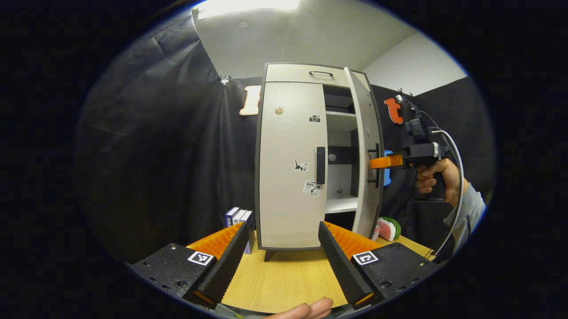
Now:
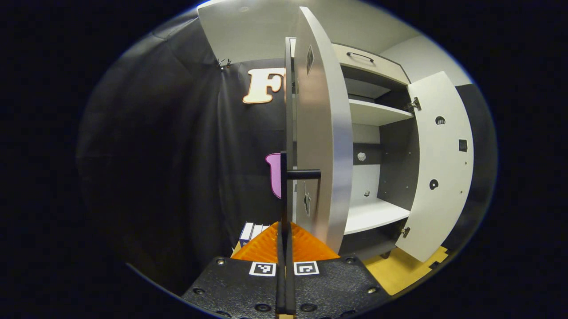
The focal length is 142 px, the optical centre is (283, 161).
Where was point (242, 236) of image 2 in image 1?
[227, 214]
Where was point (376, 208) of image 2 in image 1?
[341, 202]
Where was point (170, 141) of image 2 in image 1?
[183, 139]
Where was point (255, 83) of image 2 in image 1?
[249, 98]
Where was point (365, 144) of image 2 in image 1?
[340, 147]
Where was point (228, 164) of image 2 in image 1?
[226, 163]
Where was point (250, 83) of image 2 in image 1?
[246, 98]
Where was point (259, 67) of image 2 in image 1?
[254, 84]
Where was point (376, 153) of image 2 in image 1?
[348, 155]
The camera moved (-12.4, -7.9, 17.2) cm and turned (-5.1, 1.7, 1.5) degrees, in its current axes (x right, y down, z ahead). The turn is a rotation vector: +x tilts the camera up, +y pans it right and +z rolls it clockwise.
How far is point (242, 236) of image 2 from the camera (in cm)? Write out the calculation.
Same point in image 1: (227, 214)
Lens distortion: too large to triangulate
Estimated depth ≈ 44.5 cm
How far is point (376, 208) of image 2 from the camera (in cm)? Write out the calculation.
Same point in image 1: (341, 202)
Lens distortion: too large to triangulate
Estimated depth ≈ 51.1 cm
